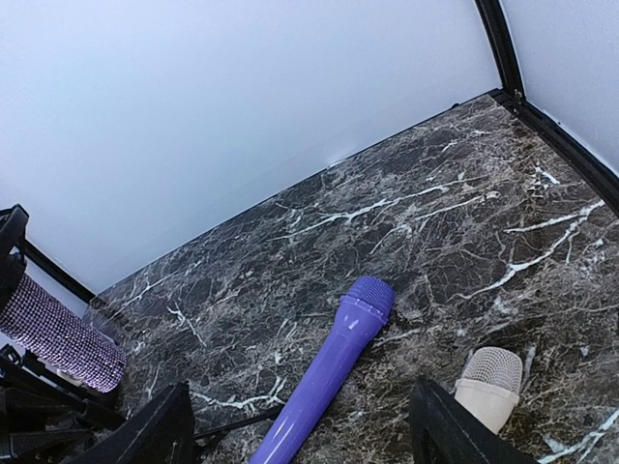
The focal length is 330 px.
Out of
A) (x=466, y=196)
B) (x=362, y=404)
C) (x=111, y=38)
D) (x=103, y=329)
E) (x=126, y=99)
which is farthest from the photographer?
(x=103, y=329)

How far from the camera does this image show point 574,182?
0.270m

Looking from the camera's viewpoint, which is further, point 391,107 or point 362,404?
point 391,107

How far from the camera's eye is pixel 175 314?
1.727 ft

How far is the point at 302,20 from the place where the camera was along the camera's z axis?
42.6cm

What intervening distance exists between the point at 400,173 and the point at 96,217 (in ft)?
2.188

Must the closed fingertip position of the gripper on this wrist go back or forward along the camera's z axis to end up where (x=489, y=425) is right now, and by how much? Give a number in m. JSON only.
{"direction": "forward", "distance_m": 0.073}

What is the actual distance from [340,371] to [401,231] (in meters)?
0.185

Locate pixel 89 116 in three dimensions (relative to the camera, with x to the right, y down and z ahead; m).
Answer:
(-0.402, -0.221, 0.517)

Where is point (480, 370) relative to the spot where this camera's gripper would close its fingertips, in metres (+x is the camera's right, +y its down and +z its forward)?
(0.121, 0.042, 0.095)

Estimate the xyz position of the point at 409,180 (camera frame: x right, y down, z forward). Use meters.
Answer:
(0.146, -0.070, 0.426)

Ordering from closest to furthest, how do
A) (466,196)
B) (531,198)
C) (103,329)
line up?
1. (531,198)
2. (466,196)
3. (103,329)

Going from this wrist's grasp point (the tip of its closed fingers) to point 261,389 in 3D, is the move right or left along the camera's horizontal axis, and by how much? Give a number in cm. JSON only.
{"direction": "left", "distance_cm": 4.3}

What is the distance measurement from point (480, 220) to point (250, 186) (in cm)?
42.7

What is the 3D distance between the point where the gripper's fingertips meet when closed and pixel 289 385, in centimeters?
24.9

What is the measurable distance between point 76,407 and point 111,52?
0.525 meters

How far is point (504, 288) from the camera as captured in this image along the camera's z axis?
25.7 cm

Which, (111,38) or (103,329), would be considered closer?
(111,38)

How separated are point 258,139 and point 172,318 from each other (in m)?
0.343

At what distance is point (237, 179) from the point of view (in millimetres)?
615

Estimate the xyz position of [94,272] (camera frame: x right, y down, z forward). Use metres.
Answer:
(-0.586, 0.112, 0.812)

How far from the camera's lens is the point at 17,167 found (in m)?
0.579

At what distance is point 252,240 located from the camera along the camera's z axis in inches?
21.39

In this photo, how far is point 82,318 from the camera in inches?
30.90

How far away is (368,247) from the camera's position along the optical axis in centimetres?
38.8

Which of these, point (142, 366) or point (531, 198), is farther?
point (142, 366)

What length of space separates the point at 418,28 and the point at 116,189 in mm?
652
